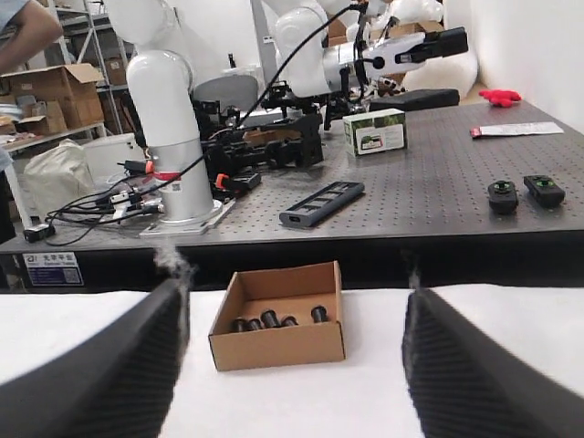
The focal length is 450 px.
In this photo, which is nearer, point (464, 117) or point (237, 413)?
point (237, 413)

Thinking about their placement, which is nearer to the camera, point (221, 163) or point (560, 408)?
point (560, 408)

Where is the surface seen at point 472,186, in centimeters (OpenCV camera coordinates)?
(31.3, -2.3, 80.8)

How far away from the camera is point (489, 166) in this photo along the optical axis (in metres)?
0.909

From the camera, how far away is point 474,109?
1539 millimetres

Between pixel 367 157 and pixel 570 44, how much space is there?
55.2 cm

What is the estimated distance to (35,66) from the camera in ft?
13.608

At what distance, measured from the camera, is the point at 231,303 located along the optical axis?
0.588m

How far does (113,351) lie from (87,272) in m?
0.825

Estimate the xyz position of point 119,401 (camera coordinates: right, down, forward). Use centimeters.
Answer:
(-3.1, 3.5, 7.9)

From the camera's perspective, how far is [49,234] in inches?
35.00

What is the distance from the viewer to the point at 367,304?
0.593 metres

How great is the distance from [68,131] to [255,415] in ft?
12.434

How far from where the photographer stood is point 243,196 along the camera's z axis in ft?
3.138

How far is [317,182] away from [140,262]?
1.318 feet

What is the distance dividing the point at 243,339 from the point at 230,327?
0.078 meters

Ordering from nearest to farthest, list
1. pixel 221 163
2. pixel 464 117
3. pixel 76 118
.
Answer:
pixel 221 163, pixel 464 117, pixel 76 118

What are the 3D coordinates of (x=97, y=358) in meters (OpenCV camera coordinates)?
(-0.036, 0.028, 0.080)

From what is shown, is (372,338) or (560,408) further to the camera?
(372,338)

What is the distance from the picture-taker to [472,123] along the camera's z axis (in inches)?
52.43

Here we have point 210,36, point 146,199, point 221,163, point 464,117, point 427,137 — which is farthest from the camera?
point 210,36

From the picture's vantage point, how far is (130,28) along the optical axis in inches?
29.11

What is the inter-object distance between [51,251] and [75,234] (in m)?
0.061
